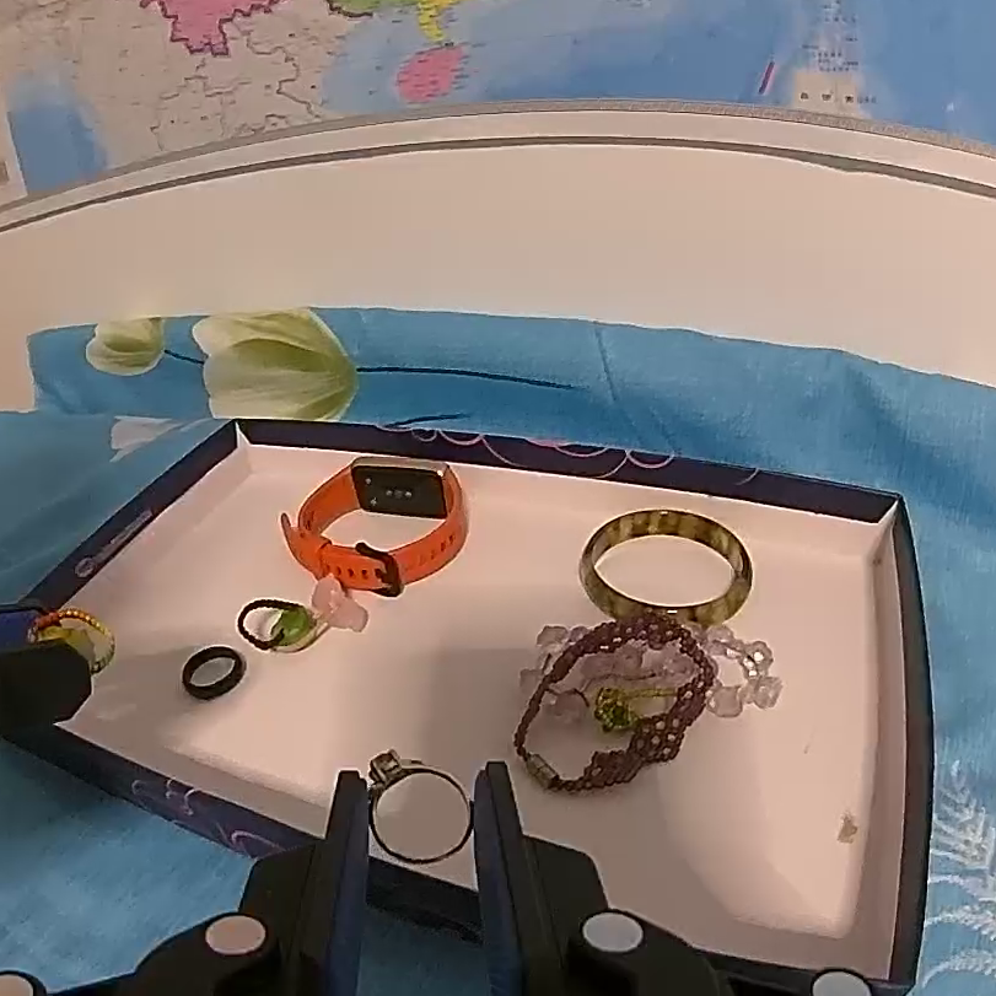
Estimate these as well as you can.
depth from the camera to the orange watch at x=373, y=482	12.2 in.
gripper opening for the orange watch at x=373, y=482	2.7 in.
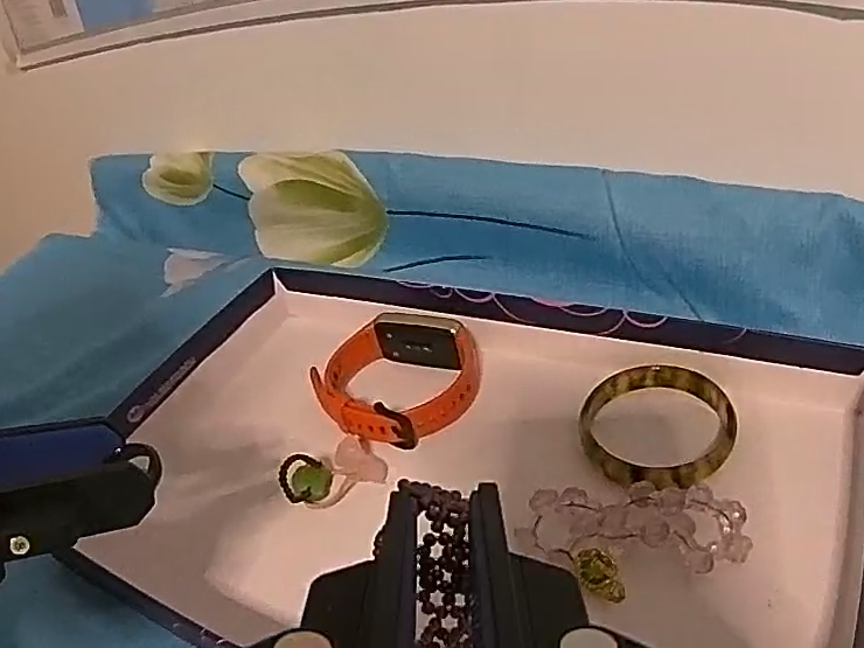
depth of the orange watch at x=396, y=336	12.8 in.
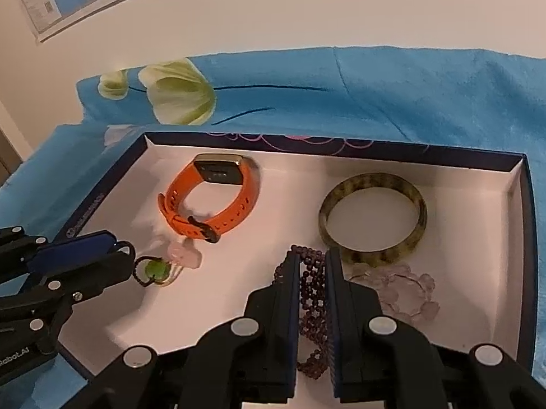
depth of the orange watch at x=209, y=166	9.4 in.
